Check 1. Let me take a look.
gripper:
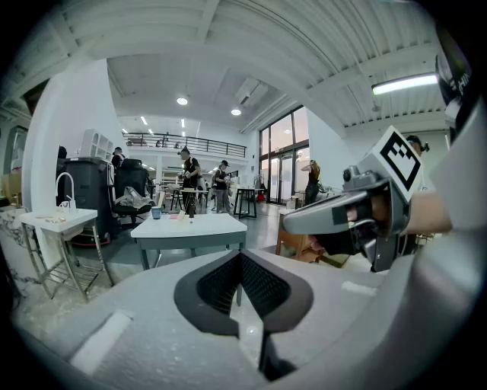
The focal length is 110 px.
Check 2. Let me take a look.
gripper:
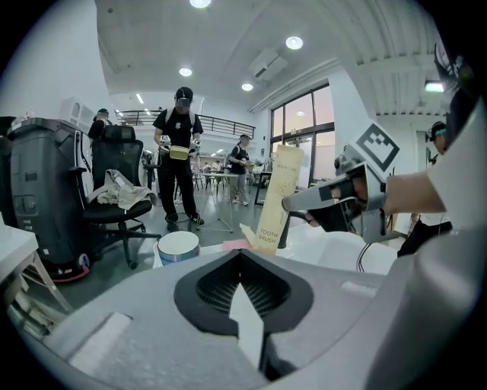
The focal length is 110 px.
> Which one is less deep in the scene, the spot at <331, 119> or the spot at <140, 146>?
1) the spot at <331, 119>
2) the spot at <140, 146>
2) the spot at <140, 146>
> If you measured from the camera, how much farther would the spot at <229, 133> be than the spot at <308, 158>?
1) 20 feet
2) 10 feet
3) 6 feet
3) 6 feet
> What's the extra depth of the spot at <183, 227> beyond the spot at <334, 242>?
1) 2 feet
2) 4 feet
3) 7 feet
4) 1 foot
1) 2 feet
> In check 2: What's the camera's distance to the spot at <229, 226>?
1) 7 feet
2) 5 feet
2) 5 feet
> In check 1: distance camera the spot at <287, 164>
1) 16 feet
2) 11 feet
1) 16 feet
